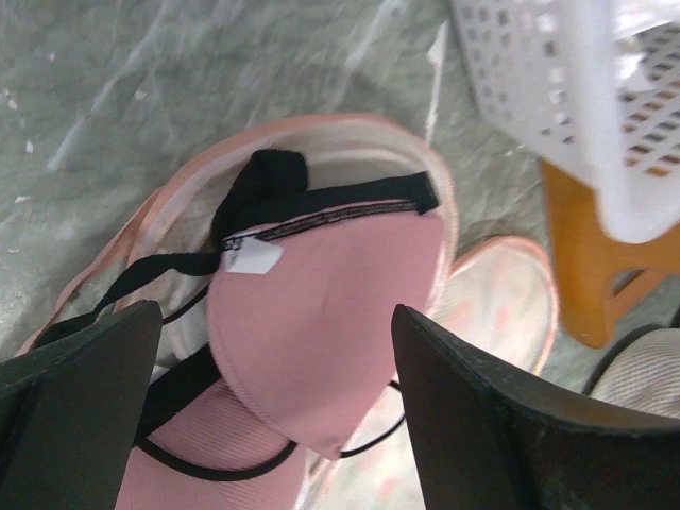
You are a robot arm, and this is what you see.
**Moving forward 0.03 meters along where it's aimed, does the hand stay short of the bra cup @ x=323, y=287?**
yes

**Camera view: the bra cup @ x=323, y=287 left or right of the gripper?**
right

